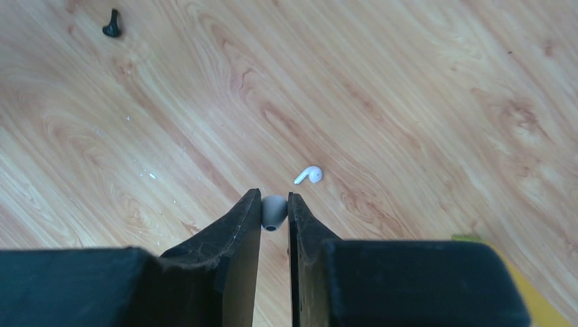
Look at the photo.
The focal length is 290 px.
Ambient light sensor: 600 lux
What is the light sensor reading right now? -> 600 lux
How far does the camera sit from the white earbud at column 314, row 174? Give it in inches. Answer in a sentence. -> The camera is separated from the white earbud at column 314, row 174 by 12.4 inches.
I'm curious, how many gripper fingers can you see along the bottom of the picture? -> There are two gripper fingers.
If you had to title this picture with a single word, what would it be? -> Grasp
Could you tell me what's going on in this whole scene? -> A dark two-fingered gripper reaches in over a light wood-grain surface, with a small whitish object at its fingertips. A small white earbud-shaped item lies just beyond it, and a small black one sits near the top left. Part of something yellow shows at the lower right, behind the gripper.
